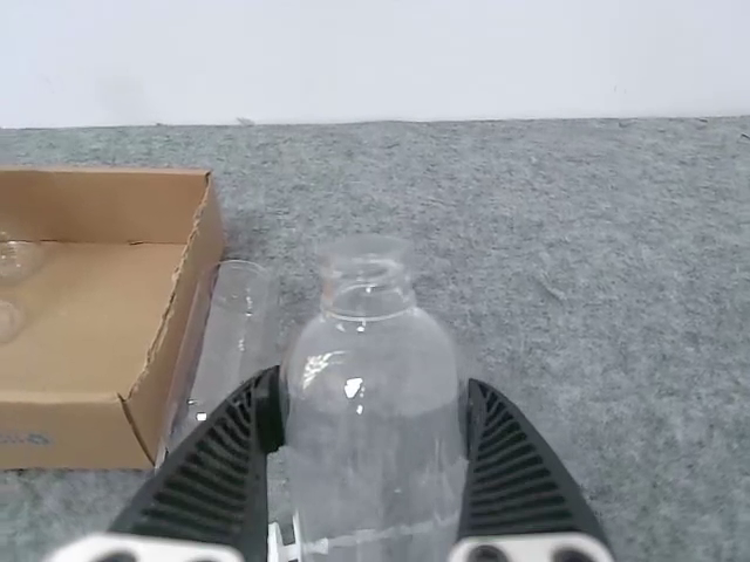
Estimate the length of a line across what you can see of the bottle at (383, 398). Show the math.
Real span ≈ 4.2 cm
Opposite edges: (287, 402), (460, 396)
Span in pixels = √((460 − 287)² + (402 − 396)²) = 173 px
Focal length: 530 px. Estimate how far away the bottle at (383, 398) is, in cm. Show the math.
Depth = focal length × real span ÷ span in pixels = 530 × 4.2 ÷ 173 = 12.9 cm
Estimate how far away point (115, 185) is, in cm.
30.1
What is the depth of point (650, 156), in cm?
45.8
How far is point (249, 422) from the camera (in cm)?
10.9
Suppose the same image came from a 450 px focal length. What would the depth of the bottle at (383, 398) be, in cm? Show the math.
Depth = focal length × real span ÷ span in pixels = 450 × 4.2 ÷ 173 = 10.9 cm
